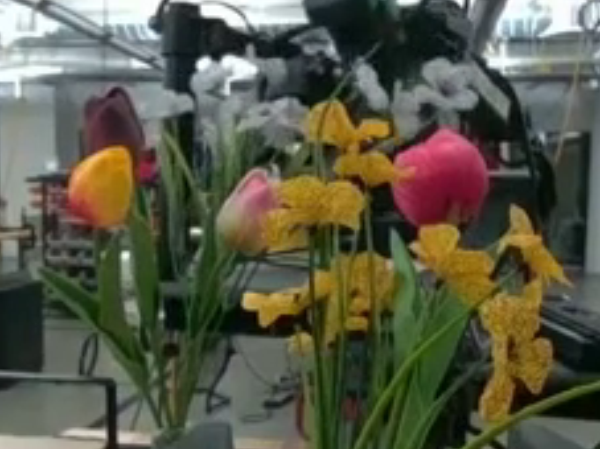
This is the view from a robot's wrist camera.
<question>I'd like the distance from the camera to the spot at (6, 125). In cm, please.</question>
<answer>440.5 centimetres.</answer>
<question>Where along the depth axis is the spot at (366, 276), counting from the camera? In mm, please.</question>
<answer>314 millimetres.</answer>
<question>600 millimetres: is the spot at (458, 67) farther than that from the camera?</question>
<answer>Yes.</answer>
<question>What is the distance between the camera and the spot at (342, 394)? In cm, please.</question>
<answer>30.8 centimetres.</answer>
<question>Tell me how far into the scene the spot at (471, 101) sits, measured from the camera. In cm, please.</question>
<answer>74.1 centimetres.</answer>
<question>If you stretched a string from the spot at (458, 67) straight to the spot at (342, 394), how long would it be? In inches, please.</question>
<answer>18.9 inches.</answer>
